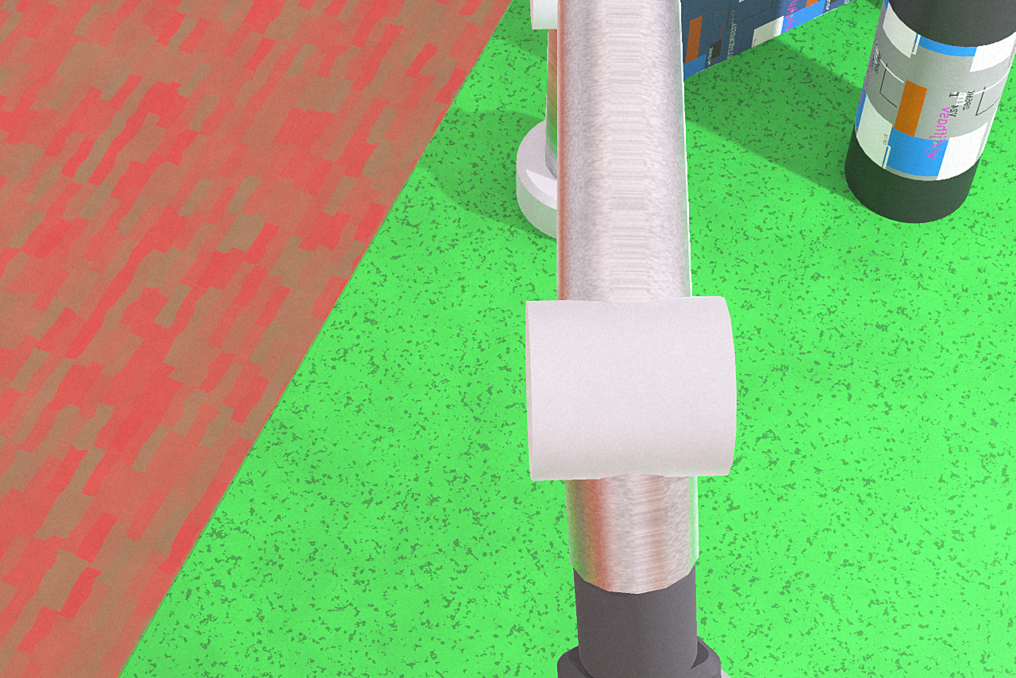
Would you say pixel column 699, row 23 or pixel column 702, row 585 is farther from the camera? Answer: Pixel column 699, row 23
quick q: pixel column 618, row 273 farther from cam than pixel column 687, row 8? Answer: No
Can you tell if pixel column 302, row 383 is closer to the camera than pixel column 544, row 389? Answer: No
